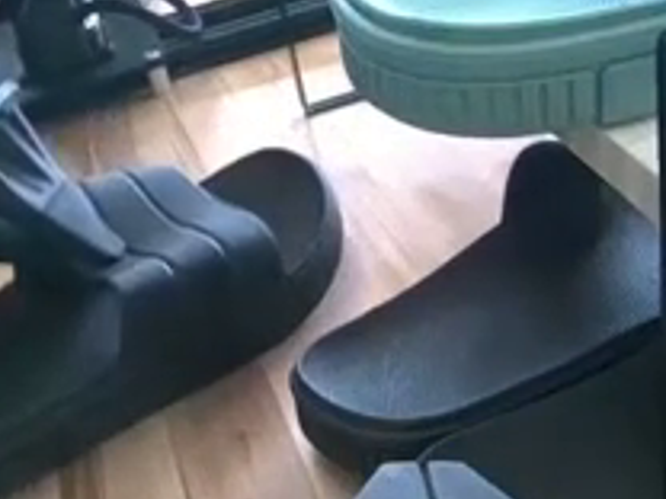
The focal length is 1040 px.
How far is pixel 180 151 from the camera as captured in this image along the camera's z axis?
60.2 centimetres

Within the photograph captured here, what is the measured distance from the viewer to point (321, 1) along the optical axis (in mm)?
729

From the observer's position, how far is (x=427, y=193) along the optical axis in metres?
0.51

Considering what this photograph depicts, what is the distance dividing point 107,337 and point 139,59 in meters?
0.34

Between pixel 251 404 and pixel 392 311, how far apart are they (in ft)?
0.21

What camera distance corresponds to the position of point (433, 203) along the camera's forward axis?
50.3 centimetres

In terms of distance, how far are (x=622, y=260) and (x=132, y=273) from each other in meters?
0.18

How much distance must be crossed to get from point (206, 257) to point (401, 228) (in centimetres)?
11.6

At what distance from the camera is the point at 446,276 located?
40.3 cm

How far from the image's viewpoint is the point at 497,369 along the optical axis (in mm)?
351

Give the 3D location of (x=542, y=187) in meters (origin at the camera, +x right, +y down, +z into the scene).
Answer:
(0.086, -0.025, 0.428)

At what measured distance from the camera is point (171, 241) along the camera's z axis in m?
0.41

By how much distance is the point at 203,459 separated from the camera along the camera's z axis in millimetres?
376

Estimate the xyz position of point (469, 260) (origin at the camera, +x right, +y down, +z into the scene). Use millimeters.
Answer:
(54, 5, 410)

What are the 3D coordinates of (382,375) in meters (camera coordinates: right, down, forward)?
(0.017, 0.044, 0.359)

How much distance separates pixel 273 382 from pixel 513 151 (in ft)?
0.65

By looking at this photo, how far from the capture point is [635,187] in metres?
0.22

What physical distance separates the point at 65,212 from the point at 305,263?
99 mm
